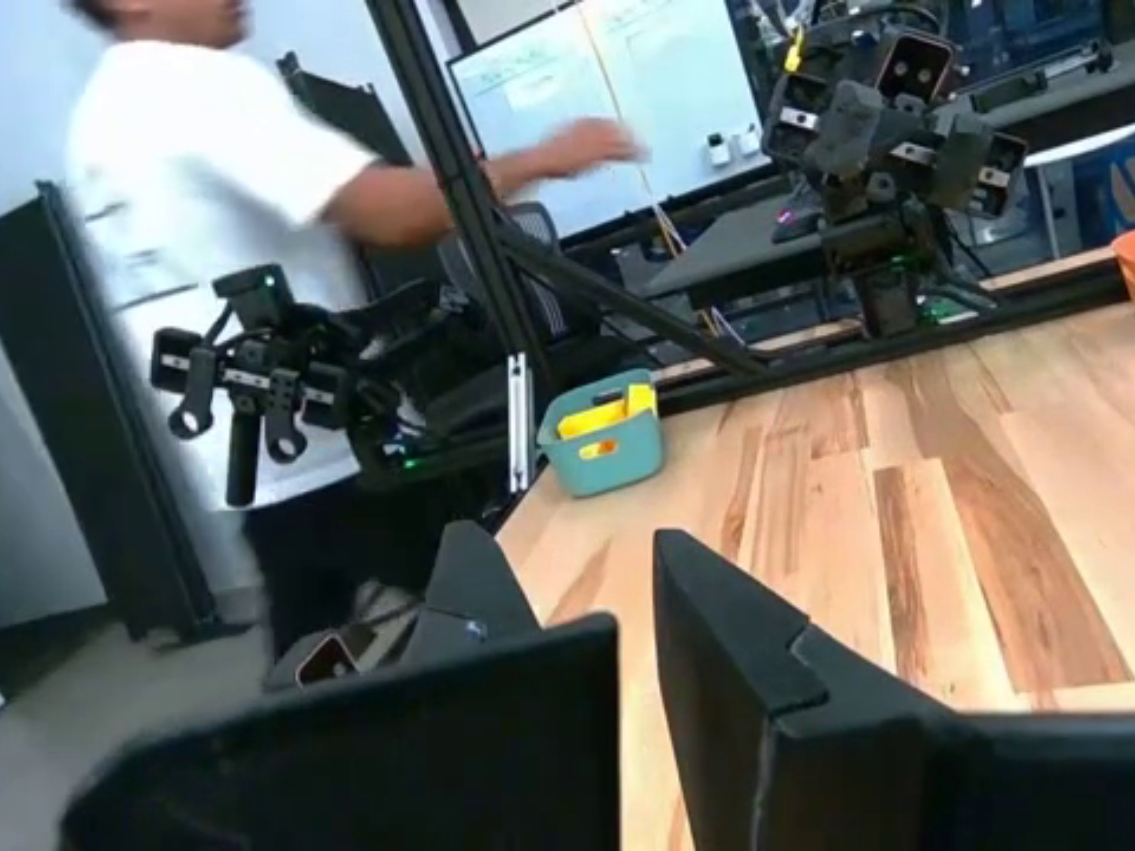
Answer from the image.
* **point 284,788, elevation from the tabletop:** 21.4 cm
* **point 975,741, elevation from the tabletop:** 20.9 cm
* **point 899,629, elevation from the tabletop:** 0.0 cm
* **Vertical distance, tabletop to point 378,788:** 21.0 cm
